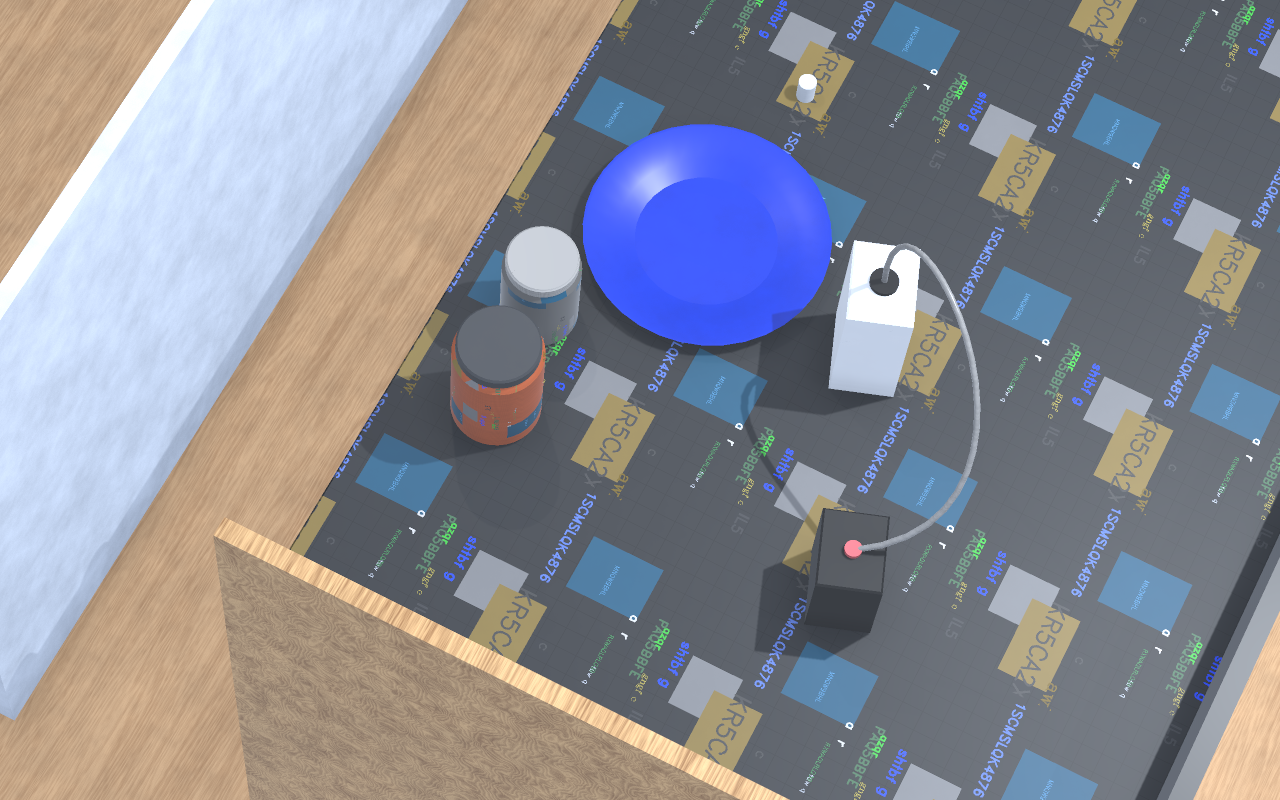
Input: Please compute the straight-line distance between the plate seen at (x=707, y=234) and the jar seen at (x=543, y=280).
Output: I get 0.23 meters.
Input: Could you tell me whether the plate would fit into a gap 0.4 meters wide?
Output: Yes
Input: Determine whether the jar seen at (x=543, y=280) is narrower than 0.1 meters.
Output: Yes
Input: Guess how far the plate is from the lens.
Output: 3.46 meters, roughly.
